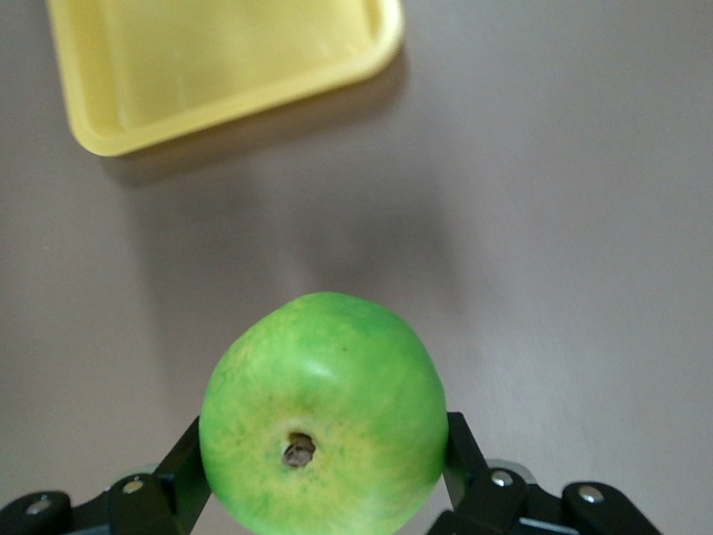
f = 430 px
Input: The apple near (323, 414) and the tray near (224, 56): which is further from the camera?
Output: tray
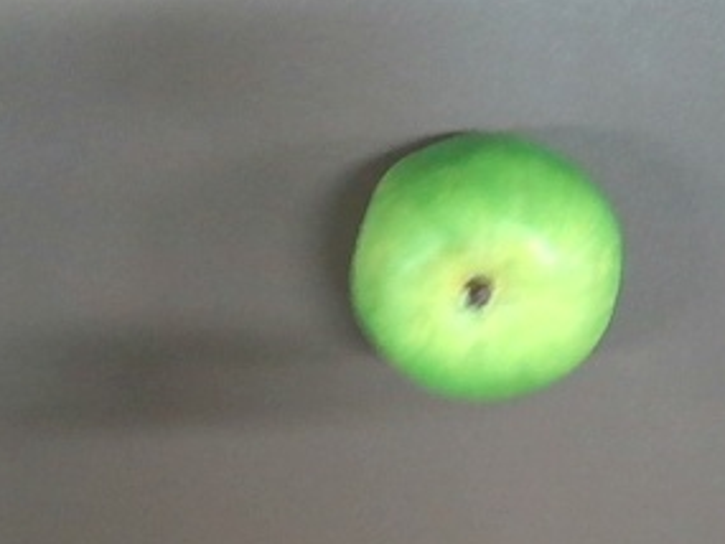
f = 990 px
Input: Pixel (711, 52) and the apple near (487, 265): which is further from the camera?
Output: pixel (711, 52)
